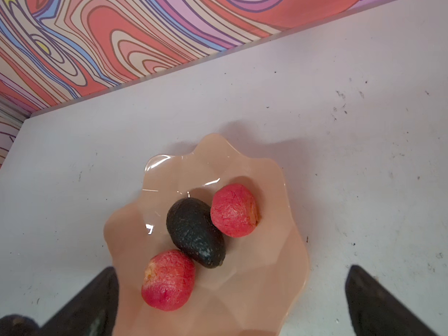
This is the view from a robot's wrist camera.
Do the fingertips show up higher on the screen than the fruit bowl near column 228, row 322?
Yes
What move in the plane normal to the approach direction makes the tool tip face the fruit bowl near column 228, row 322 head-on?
0 cm right; 19 cm down
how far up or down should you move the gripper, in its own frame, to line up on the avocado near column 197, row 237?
13 cm down
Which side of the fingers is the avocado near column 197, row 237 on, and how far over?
3 cm left
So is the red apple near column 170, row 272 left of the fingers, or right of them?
Left
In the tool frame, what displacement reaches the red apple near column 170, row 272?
6 cm left; 15 cm down; 11 cm forward
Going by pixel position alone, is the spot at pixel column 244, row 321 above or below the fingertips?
Below
